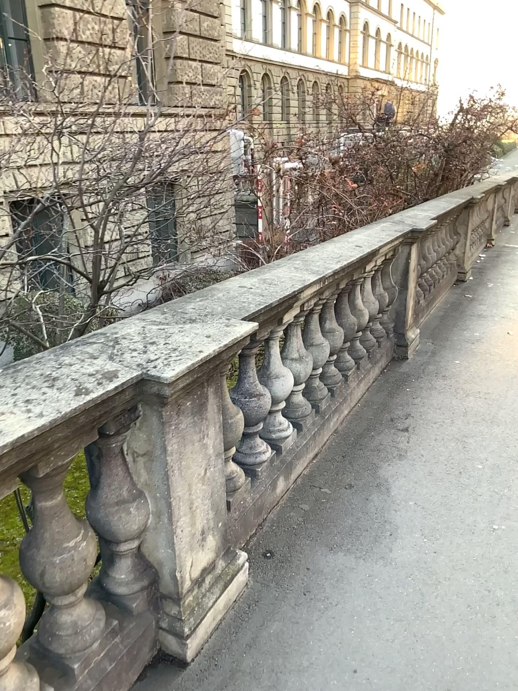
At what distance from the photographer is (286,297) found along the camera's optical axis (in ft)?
7.60

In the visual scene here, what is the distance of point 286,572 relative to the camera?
7.39 feet

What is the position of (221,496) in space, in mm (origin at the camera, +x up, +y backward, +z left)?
(-565, -2037, 130)

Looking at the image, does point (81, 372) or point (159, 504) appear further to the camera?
point (159, 504)

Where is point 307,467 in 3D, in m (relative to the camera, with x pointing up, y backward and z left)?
(-0.67, -2.98, -0.26)

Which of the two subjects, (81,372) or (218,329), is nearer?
(81,372)

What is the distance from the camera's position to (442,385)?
403cm

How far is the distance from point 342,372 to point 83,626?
7.41ft

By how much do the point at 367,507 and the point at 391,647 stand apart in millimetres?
794

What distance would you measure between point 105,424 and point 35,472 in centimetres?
25

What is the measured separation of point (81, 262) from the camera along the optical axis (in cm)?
212

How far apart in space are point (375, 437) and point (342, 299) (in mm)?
828

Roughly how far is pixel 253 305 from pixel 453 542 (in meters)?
1.35

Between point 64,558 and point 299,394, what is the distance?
1.64m

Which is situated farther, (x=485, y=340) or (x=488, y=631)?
(x=485, y=340)

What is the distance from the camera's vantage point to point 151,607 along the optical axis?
183 centimetres

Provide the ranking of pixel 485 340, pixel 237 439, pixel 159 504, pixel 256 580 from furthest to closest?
pixel 485 340, pixel 237 439, pixel 256 580, pixel 159 504

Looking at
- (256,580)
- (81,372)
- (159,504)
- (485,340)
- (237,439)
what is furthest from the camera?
(485,340)

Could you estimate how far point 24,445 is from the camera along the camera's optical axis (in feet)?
3.92

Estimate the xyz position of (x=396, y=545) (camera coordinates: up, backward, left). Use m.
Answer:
(-0.87, -2.41, -0.59)

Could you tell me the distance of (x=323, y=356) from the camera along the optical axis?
125 inches

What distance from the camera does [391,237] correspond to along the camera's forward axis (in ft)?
12.5

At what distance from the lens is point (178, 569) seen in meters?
1.84
